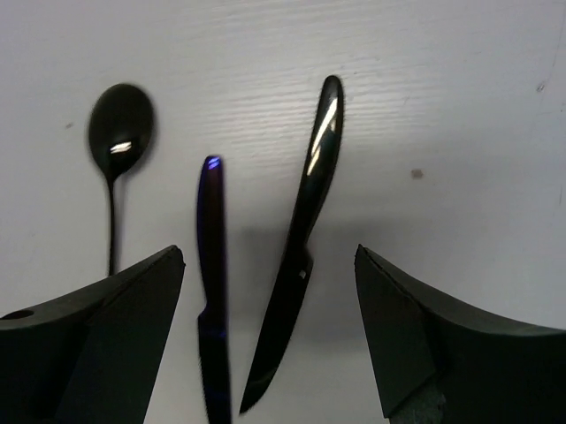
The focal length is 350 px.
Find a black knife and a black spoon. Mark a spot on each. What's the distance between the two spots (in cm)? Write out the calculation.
Black knife: at (305, 230), depth: about 20.2 cm
Black spoon: at (122, 119), depth: about 19.8 cm
Gap in the image plane: about 12.3 cm
Depth gap = 20.2 - 19.8 = 0.4 cm
Distance = sqrt(gap in the image plane^2 + depth gap^2) = sqrt(12.3^2 + 0.4^2) = 12.3 cm
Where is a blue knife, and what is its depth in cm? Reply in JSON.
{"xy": [213, 292], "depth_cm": 21.9}
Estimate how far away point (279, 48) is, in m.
0.189
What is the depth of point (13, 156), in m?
0.221
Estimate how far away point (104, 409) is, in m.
0.086
